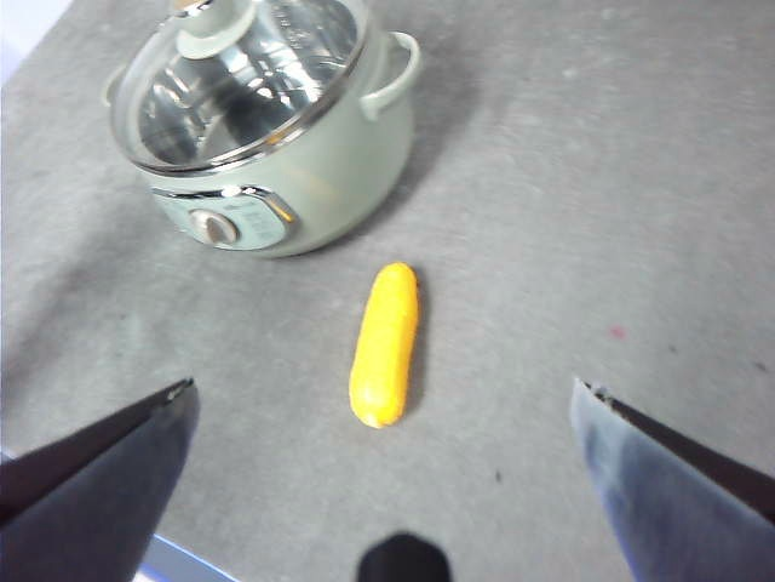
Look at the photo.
[request] Suppose the lid is rotated so it points at the stubby yellow corn cob. Does it then point left or right in the camera's view?
A. left
B. right
[reply] B
[request] To centre the lid by trimming the frame, which side should I trim, left or right?
A. right
B. left
[reply] A
